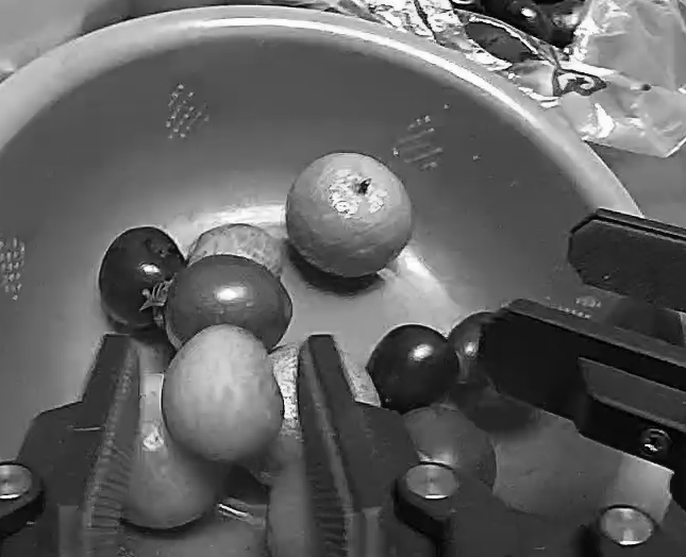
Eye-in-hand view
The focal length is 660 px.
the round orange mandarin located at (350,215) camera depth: 19.4 cm
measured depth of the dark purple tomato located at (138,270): 17.1 cm
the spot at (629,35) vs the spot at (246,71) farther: The spot at (629,35)
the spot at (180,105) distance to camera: 19.9 cm
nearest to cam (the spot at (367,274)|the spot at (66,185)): The spot at (66,185)
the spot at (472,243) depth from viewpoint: 21.7 cm
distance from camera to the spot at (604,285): 15.2 cm
